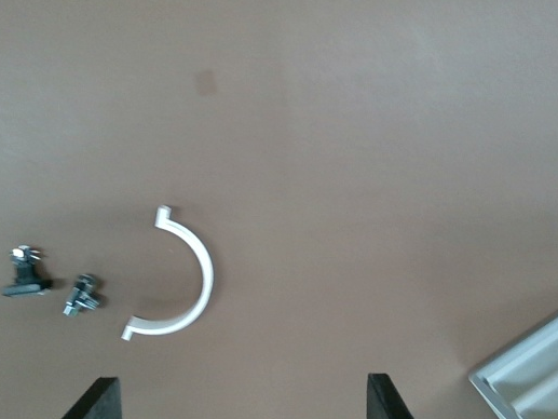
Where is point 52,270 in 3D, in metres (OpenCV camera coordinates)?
(-0.309, 0.083, 0.559)

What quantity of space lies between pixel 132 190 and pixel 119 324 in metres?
0.193

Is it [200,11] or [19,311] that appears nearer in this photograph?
[200,11]

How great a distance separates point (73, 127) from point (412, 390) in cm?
60.1

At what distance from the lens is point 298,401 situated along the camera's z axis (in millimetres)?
615

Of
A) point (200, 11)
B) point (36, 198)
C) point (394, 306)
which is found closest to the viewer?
point (200, 11)

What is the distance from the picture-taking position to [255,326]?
1.930ft

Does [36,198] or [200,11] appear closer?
[200,11]

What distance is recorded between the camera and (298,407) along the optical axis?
617 millimetres

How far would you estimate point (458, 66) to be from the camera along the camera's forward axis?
53.3 cm

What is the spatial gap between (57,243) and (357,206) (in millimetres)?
405

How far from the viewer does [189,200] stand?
1.803 feet

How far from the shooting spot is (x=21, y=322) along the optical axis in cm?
57.2

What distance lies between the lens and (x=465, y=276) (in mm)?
588

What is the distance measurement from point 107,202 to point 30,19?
0.764ft

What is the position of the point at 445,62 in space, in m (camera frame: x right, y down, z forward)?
(0.208, -0.184, 0.531)

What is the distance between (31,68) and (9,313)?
332mm

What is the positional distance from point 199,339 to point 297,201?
24.2 cm

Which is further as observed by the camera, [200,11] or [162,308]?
[162,308]

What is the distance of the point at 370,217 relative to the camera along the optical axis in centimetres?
56.5

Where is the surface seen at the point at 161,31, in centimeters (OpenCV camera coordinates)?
(-14.2, -21.4, 51.0)

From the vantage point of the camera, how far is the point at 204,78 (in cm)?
52.2

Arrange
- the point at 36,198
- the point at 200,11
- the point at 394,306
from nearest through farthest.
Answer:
the point at 200,11 < the point at 36,198 < the point at 394,306
